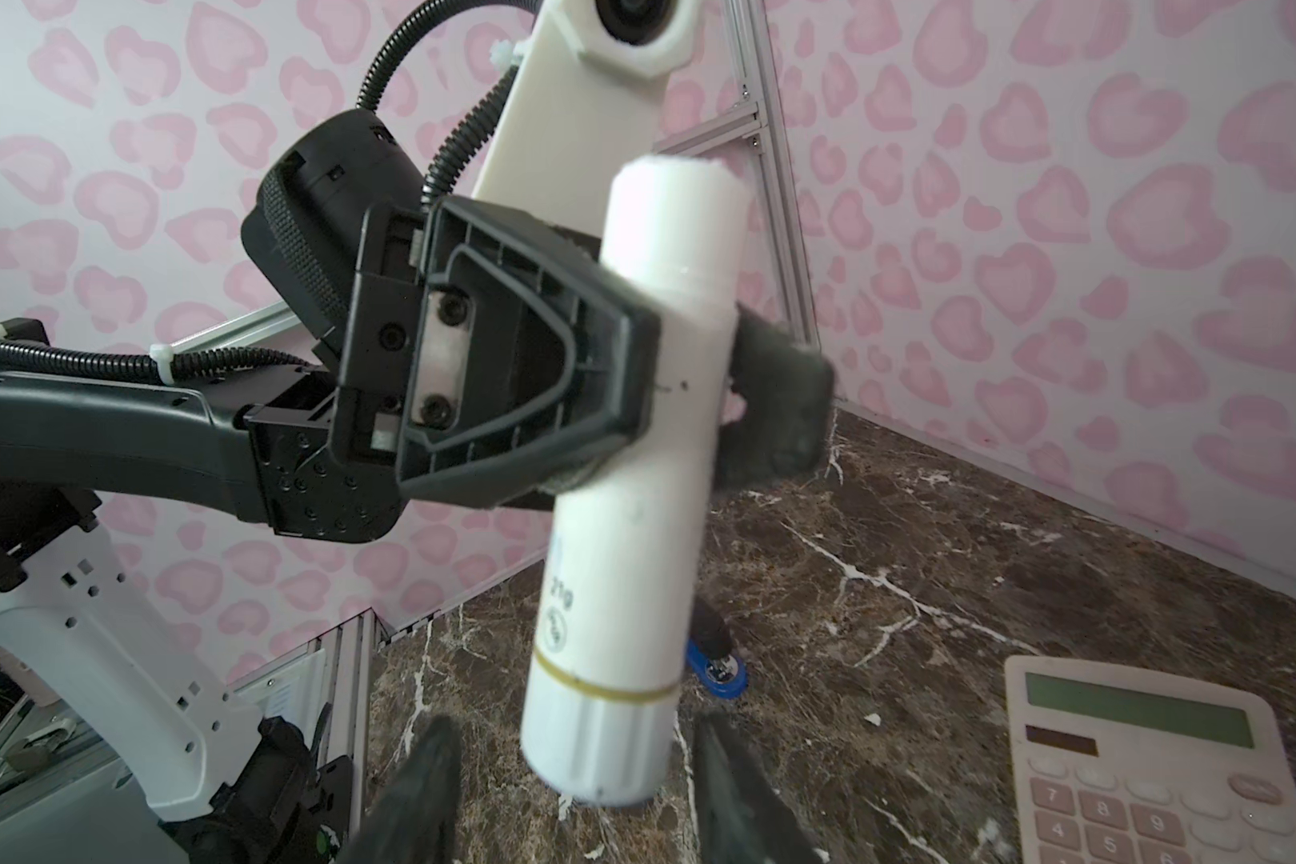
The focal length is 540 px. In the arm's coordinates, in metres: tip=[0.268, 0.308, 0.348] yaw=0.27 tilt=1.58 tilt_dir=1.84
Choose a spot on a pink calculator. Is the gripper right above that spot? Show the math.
Pink calculator: at (1155, 768)
Spot straight below the gripper: (566, 700)
Error right in the picture ~ 0.242 m
Error up in the picture ~ 0.124 m (measured parallel to the ground, though from here the point appears below the landing spot)
Picture right, in the arm's axes = (cos(yaw), sin(yaw)) = (cos(0.27), sin(0.27)) = (0.964, 0.267)
Picture up, in the arm's axes = (-sin(yaw), cos(yaw)) = (-0.267, 0.964)
Move = error right * picture right + error up * picture up = 0.242 * (0.964, 0.267) + 0.124 * (-0.267, 0.964) = (0.200, 0.184) m
Goal = tip + move = (0.268, 0.308) + (0.200, 0.184) = (0.468, 0.492) m
Length of the move = sqrt(0.200**2 + 0.184**2) = 0.272 m
Lined up (within 0.02 m)? 0.272 >= 0.02, so no
